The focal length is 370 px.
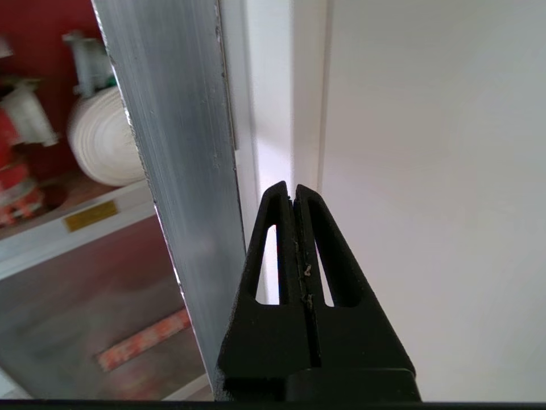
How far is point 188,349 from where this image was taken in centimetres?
104.5

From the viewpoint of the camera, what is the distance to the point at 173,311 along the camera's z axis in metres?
0.924

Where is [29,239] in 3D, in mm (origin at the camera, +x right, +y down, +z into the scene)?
(-414, 59, 621)

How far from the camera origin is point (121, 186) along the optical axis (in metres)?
0.676

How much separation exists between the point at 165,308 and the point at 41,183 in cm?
40.1

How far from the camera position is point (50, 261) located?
665 mm

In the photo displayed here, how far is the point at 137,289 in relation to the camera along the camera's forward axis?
0.818 metres

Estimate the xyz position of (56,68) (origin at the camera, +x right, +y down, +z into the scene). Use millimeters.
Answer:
(-378, -238, 637)

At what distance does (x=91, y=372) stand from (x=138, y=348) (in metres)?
0.115

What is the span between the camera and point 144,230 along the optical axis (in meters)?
0.744

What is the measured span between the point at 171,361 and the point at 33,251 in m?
0.547

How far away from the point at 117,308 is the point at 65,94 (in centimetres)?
45.9

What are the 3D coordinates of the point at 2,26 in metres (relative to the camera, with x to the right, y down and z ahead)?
(-0.423, -0.279, 0.570)

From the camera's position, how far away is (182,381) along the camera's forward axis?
3.657ft

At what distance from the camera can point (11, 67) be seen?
1.971ft

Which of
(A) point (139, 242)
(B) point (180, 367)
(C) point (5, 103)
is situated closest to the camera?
(C) point (5, 103)

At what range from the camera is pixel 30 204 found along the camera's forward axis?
2.095 feet

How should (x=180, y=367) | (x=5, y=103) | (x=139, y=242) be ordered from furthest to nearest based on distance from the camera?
(x=180, y=367)
(x=139, y=242)
(x=5, y=103)

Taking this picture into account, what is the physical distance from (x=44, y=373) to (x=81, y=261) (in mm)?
307

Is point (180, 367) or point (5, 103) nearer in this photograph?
point (5, 103)

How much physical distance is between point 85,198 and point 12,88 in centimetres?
20.9

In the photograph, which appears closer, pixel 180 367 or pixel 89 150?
pixel 89 150
